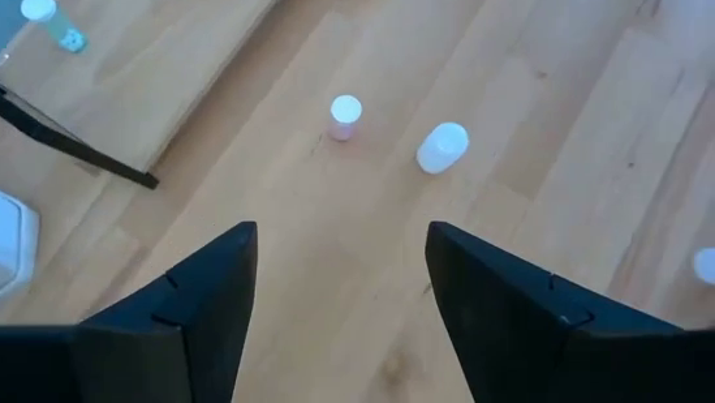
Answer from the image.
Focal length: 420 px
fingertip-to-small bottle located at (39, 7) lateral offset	left by 236 millimeters
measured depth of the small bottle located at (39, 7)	358 millimeters
